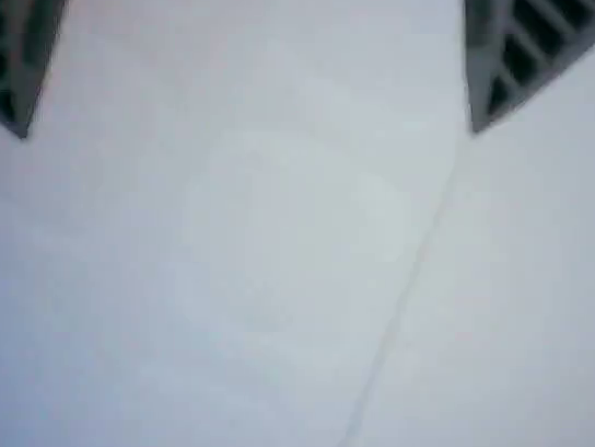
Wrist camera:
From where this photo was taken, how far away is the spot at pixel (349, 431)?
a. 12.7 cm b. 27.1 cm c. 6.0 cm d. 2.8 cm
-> b
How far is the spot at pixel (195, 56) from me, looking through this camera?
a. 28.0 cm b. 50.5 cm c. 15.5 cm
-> a
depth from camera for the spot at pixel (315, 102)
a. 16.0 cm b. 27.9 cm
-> b
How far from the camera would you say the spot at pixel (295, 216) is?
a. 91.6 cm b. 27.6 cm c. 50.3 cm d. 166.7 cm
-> b
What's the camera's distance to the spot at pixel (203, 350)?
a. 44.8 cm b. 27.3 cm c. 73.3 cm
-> b
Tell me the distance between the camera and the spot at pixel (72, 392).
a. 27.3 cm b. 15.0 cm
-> a
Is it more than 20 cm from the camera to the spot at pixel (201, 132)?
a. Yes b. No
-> a
